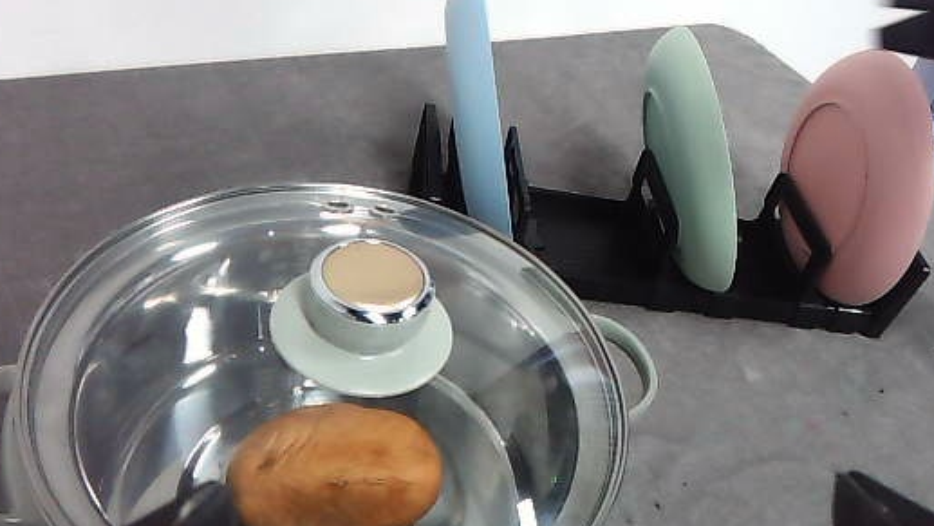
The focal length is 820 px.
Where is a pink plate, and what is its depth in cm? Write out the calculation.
Pixel: (860, 140)
Endpoints: (834, 66), (898, 279)
Size in pixels = √((898 - 834)² + (279 - 66)²) = 222 px
Physical size ≈ 17.3 cm
Depth = focal length · physical size / size in pixels = 820 · 17.3 / 222 = 63.9 cm
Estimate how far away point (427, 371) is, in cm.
31.5
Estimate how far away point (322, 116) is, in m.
0.724
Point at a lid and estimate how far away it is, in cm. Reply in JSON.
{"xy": [150, 369], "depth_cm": 37.9}
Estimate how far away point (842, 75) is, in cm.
63.0
